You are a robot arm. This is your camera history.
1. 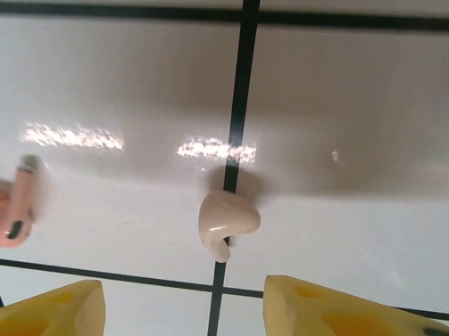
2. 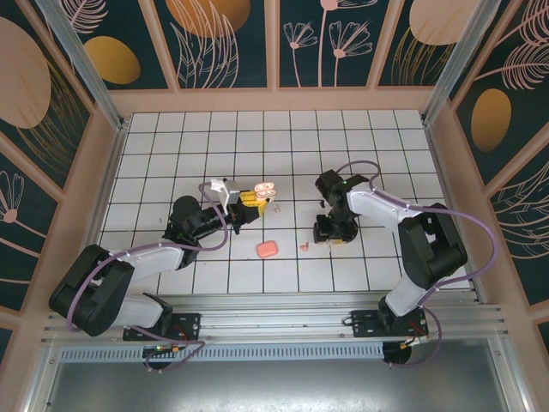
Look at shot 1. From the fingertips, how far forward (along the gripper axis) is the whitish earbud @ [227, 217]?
approximately 0.023m

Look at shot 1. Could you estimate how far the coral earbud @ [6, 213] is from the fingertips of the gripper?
approximately 0.066m

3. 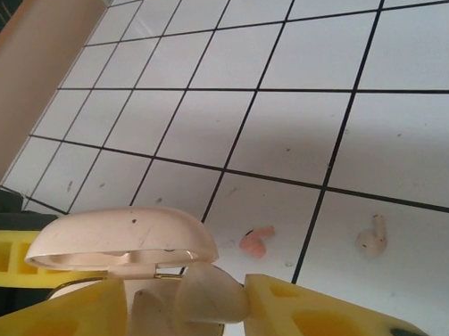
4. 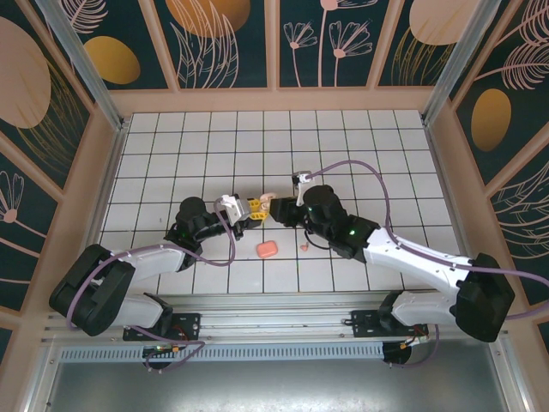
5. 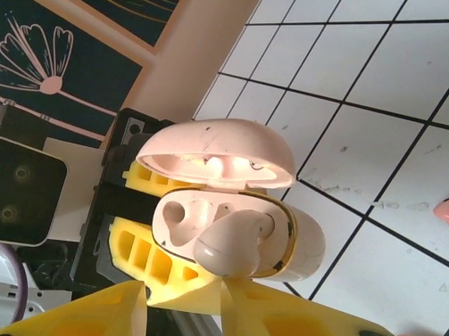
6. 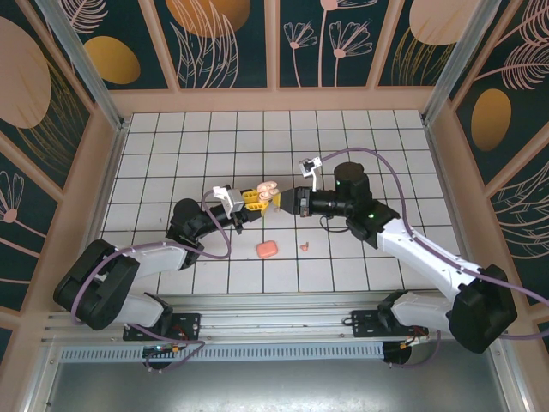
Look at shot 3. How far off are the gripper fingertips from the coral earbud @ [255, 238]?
approximately 0.219m

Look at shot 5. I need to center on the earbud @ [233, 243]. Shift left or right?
right

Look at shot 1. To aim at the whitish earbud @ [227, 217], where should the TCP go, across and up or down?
right by 0.014m, up by 0.009m

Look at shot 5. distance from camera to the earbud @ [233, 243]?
approximately 0.087m

